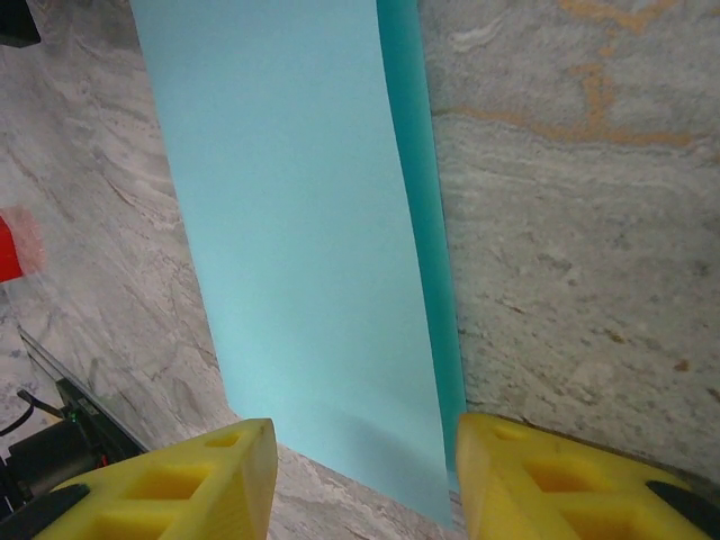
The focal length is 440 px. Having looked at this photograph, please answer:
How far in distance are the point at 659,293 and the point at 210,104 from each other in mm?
113

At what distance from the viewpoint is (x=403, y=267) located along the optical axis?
91 millimetres

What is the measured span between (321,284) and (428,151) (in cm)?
4.5

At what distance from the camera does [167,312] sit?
200 millimetres

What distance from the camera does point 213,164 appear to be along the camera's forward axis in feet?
0.42

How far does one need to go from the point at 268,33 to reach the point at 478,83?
2.05 inches

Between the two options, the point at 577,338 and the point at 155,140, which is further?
the point at 155,140

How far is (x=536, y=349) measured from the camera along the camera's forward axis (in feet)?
0.26

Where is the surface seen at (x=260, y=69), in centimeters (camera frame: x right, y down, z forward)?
(-2.4, -4.7, 10.2)

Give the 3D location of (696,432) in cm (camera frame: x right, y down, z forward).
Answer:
(5.1, 2.5, 6.6)

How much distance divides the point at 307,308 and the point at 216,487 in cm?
5.9

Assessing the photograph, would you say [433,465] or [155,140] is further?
[155,140]

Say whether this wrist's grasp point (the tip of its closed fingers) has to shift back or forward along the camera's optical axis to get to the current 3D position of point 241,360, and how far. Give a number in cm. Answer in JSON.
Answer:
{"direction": "forward", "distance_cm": 6.4}

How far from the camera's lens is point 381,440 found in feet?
0.38

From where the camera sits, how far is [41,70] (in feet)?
0.67

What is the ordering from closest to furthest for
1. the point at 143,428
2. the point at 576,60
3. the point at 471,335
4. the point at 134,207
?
the point at 576,60
the point at 471,335
the point at 134,207
the point at 143,428

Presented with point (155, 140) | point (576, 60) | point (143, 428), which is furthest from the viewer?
point (143, 428)

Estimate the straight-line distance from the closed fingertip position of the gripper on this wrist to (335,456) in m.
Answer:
0.05

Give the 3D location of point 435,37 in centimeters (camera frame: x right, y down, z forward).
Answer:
(1.2, -3.9, 7.3)

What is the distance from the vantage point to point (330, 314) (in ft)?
0.37

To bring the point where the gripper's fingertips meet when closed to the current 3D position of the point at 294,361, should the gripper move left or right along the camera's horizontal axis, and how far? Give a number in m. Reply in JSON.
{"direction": "left", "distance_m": 0.021}

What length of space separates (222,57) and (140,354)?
0.20 meters

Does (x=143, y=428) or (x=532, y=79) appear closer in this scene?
(x=532, y=79)

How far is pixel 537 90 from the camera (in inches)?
2.57

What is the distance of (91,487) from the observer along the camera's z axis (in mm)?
64

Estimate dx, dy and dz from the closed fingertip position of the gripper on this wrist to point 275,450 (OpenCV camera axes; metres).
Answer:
(-0.020, 0.003, 0.000)
